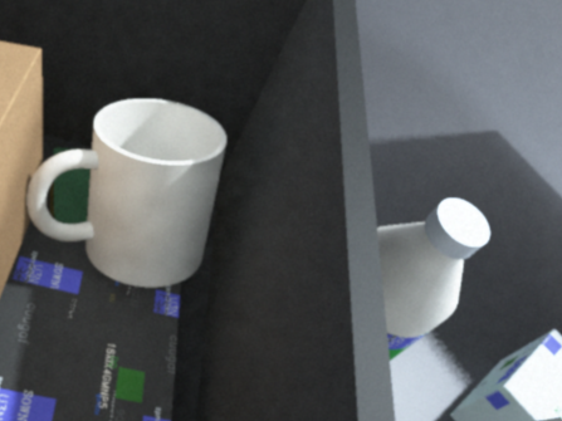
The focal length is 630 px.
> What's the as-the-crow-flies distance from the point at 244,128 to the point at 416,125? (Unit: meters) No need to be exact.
0.26 metres
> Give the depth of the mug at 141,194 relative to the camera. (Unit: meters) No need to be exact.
0.33 metres
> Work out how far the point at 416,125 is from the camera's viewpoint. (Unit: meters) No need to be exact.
0.67 metres
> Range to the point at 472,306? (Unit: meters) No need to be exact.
0.55 metres
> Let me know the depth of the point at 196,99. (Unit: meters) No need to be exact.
0.46 metres
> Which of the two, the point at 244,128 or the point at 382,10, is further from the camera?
the point at 382,10
